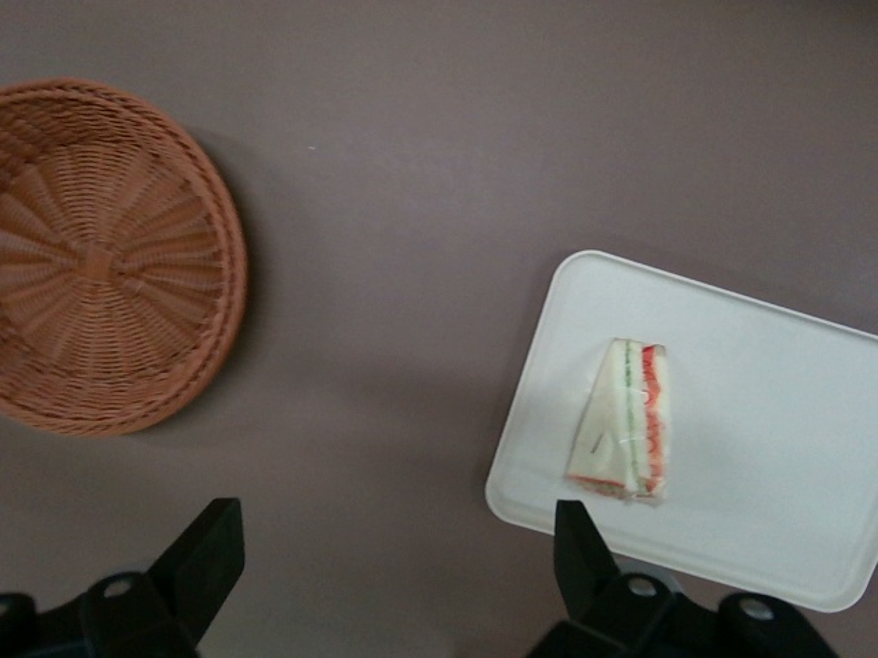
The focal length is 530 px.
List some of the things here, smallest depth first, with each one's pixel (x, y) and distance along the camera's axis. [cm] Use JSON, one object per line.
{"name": "wrapped sandwich", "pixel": [622, 442], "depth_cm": 41.9}
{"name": "brown wicker basket", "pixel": [122, 250], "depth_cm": 47.3}
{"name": "white plastic tray", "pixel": [774, 466], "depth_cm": 49.7}

